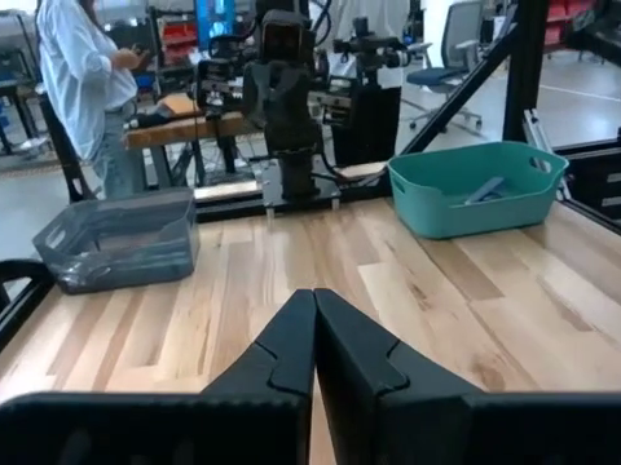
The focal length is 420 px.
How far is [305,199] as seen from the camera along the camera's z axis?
2.243ft

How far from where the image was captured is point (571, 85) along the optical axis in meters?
4.520

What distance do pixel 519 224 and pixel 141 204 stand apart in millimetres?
548

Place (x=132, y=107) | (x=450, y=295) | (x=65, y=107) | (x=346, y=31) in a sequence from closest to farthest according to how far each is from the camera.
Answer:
(x=450, y=295)
(x=65, y=107)
(x=132, y=107)
(x=346, y=31)

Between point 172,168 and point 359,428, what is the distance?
1910 millimetres

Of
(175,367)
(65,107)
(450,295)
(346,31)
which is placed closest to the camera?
(175,367)

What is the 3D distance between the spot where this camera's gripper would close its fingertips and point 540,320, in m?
0.366

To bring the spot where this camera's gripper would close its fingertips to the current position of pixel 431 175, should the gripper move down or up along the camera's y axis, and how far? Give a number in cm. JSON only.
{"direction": "up", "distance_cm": 10.8}

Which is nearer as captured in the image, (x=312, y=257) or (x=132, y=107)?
(x=312, y=257)

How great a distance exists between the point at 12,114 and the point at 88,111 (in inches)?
196.57

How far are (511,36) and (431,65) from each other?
376.6 cm

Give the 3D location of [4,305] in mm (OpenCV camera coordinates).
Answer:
(-414, 99, 531)

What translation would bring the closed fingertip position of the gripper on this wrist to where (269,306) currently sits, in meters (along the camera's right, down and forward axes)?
(-0.048, 0.063, 0.354)

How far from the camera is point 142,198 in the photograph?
647 millimetres

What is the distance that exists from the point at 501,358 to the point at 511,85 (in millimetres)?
469

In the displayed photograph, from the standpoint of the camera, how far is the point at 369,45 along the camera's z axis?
1.658m

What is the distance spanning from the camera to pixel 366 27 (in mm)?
1718

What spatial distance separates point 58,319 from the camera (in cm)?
47.4

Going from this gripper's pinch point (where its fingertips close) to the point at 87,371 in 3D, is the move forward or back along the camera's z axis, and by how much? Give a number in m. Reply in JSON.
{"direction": "forward", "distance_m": 0.282}

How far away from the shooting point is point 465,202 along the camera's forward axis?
65.9 cm

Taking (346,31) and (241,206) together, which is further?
(346,31)

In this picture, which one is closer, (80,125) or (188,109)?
(80,125)

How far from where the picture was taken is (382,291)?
470mm

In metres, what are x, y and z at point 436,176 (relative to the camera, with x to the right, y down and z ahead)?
(0.191, -0.086, 0.658)

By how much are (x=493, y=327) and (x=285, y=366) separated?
384mm

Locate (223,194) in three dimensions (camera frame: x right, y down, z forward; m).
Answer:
(-0.161, -0.070, 0.760)

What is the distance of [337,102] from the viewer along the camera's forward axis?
19.22 inches
